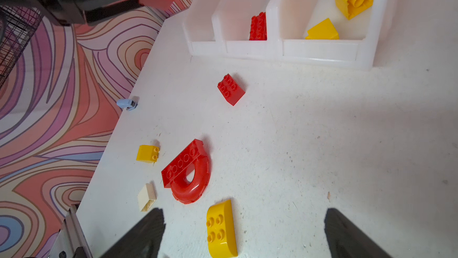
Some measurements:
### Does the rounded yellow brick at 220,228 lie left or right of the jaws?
Left

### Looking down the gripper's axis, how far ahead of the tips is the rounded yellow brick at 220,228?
Around 3.3 in

